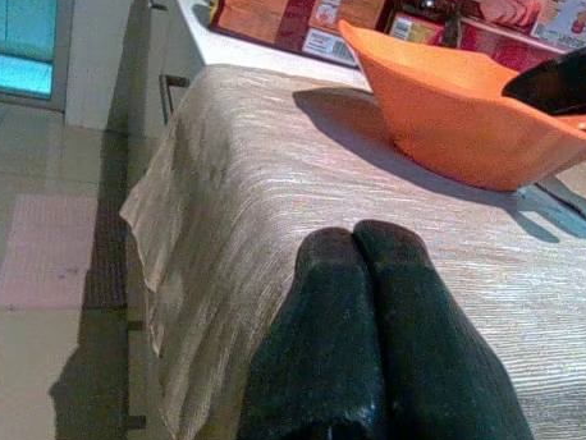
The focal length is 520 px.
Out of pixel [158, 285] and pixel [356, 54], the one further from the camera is pixel [158, 285].
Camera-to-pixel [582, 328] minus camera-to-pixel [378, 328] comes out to 5 inches.
